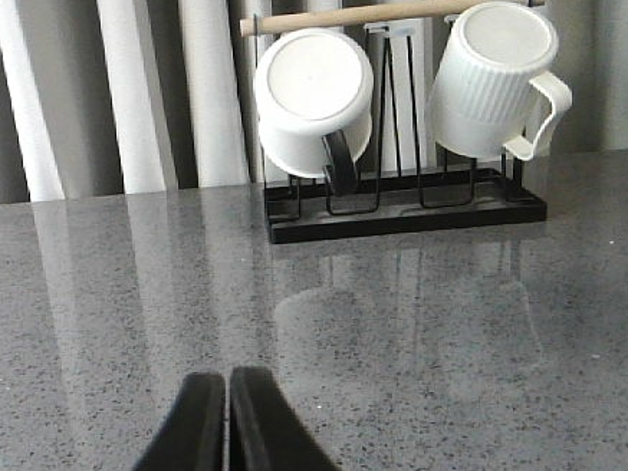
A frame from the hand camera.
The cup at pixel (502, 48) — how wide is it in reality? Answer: About 4 inches across.
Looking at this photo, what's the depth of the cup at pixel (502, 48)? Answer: Maybe 21 inches.
